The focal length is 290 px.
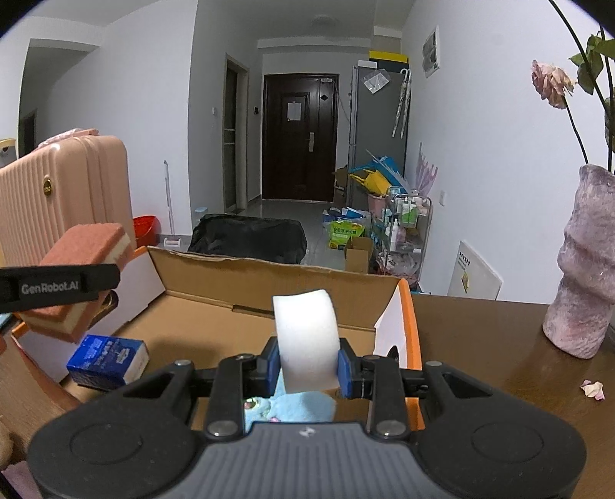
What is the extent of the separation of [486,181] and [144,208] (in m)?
2.92

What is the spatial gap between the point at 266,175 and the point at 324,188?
1.00m

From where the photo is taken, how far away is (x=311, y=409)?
182 millimetres

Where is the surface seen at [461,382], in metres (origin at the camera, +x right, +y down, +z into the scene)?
(0.048, 0.033, 0.077)

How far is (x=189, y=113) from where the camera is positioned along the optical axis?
2149 mm

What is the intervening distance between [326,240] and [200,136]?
5.482 feet

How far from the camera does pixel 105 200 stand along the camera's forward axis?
32.8cm

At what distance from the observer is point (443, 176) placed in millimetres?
1471

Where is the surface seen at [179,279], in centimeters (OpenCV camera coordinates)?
(-17.0, 0.3, 35.1)

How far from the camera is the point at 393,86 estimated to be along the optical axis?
7.237 ft

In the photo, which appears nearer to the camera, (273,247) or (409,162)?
(273,247)

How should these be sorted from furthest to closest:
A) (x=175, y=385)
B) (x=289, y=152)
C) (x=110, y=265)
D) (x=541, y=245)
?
(x=289, y=152) > (x=541, y=245) > (x=110, y=265) > (x=175, y=385)

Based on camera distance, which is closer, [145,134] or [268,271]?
[268,271]

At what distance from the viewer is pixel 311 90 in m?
3.80

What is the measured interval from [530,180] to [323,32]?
3987 millimetres

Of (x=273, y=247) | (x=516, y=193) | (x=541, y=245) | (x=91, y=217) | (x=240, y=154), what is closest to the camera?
(x=91, y=217)

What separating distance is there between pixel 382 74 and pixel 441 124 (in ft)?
4.01

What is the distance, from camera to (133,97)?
6.639 ft

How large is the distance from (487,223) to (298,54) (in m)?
4.24

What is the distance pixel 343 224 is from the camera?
8.099 feet

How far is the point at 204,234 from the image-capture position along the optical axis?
45.66 inches

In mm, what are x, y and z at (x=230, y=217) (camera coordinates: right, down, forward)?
(-339, -263, 1199)

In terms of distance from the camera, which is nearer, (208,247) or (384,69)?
(208,247)
